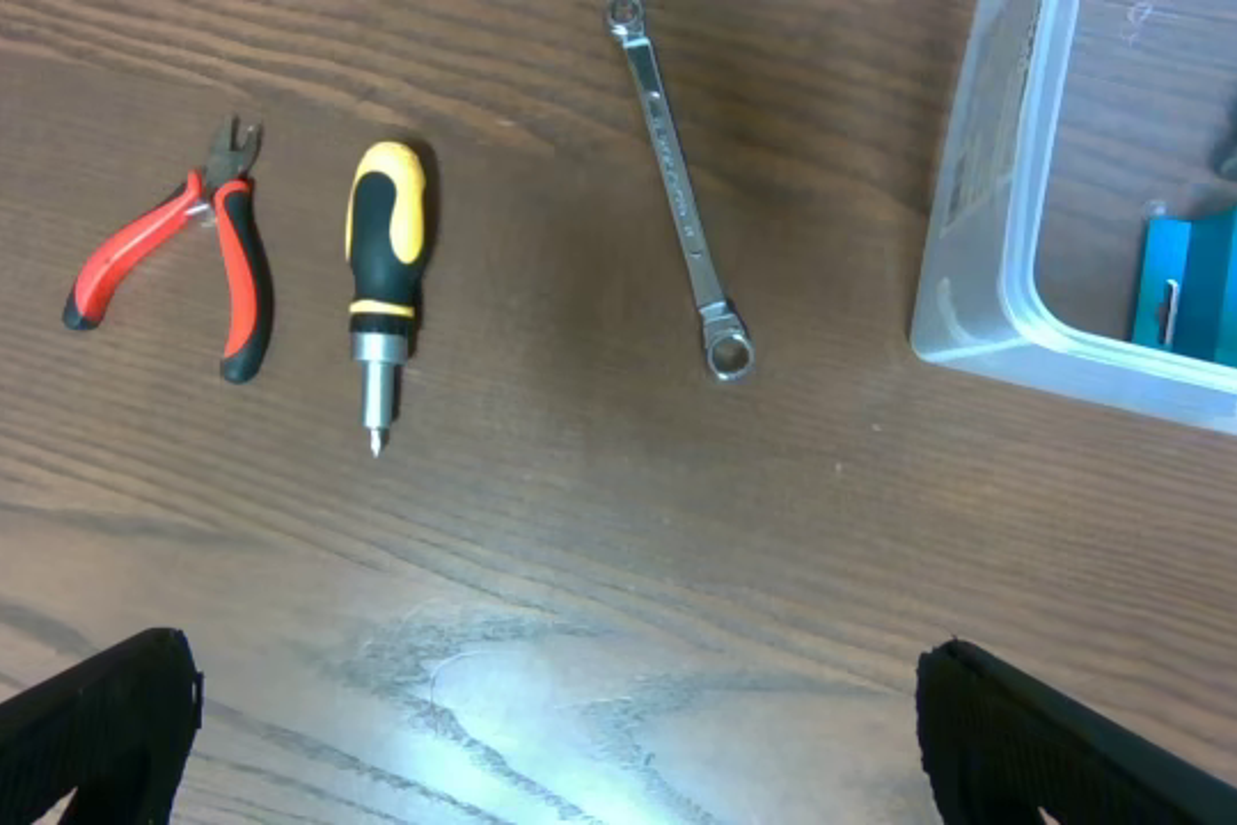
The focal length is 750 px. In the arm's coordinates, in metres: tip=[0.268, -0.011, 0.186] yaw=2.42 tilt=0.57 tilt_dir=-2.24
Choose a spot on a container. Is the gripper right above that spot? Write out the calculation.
Container: pixel (1107, 88)
Where the gripper would land: (572, 555)
Error right in the image ≈ 0.213 m
Error up in the image ≈ 0.189 m
Image right, in the arm's axes = (cos(yaw), sin(yaw)) = (cos(2.42), sin(2.42)) = (-0.751, 0.661)
Image up, in the arm's axes = (-sin(yaw), cos(yaw)) = (-0.661, -0.751)
Move = error right * image right + error up * image up = 0.213 * (-0.751, 0.661) + 0.189 * (-0.661, -0.751) = (-0.285, -0.001) m
New position = tip + move = (0.268, -0.011) + (-0.285, -0.001) = (-0.017, -0.012) m
Distance to move = sqrt((-0.285)^2 + (-0.001)^2) = 0.285 m
Lined up (within 0.02 m)? 0.285 >= 0.02, so no
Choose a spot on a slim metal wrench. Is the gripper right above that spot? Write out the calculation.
Slim metal wrench: pixel (725, 333)
Where the gripper would land: (572, 555)
Error right in the image ≈ 0.059 m
Error up in the image ≈ 0.088 m
Image right, in the arm's axes = (cos(yaw), sin(yaw)) = (cos(2.42), sin(2.42)) = (-0.751, 0.661)
Image up, in the arm's axes = (-sin(yaw), cos(yaw)) = (-0.661, -0.751)
Move = error right * image right + error up * image up = 0.059 * (-0.751, 0.661) + 0.088 * (-0.661, -0.751) = (-0.102, -0.027) m
New position = tip + move = (0.268, -0.011) + (-0.102, -0.027) = (0.166, -0.038) m
Distance to move = sqrt((-0.102)^2 + (-0.027)^2) = 0.106 m
Lined up (within 0.02 m)? 0.106 >= 0.02, so no
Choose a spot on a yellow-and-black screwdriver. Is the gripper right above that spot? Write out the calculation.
Yellow-and-black screwdriver: pixel (383, 216)
Where the gripper would land: (572, 555)
Error right in the image ≈ -0.071 m
Error up in the image ≈ 0.126 m
Image right, in the arm's axes = (cos(yaw), sin(yaw)) = (cos(2.42), sin(2.42)) = (-0.751, 0.661)
Image up, in the arm's axes = (-sin(yaw), cos(yaw)) = (-0.661, -0.751)
Move = error right * image right + error up * image up = -0.071 * (-0.751, 0.661) + 0.126 * (-0.661, -0.751) = (-0.030, -0.142) m
New position = tip + move = (0.268, -0.011) + (-0.030, -0.142) = (0.238, -0.153) m
Distance to move = sqrt((-0.030)^2 + (-0.142)^2) = 0.145 m
Lined up (within 0.02 m)? 0.145 >= 0.02, so no
